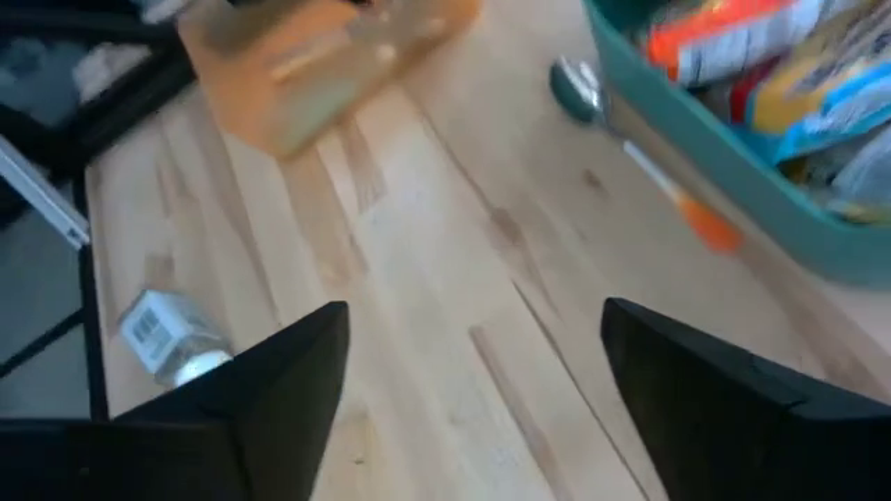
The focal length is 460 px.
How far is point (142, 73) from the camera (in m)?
0.53
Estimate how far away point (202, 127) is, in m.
0.48
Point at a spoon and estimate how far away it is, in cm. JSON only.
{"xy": [577, 88], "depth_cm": 31.5}
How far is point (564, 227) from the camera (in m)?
0.31
